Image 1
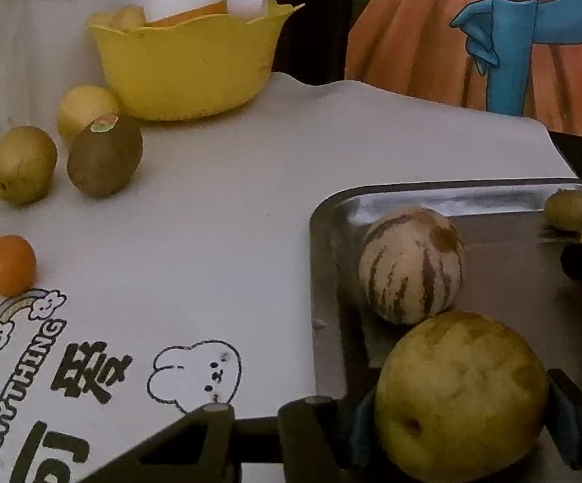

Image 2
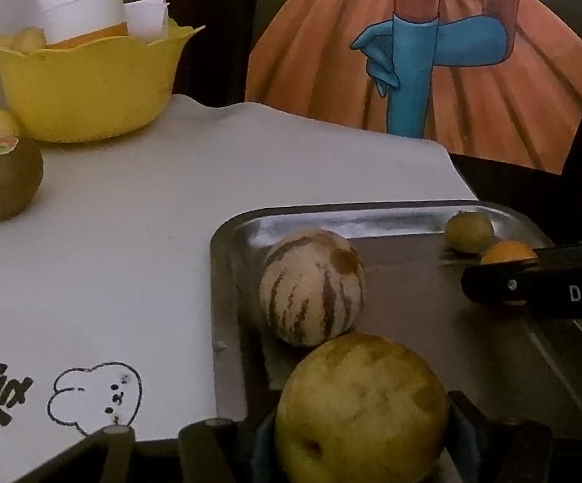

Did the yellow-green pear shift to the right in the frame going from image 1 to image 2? no
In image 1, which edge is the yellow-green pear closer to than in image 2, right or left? right
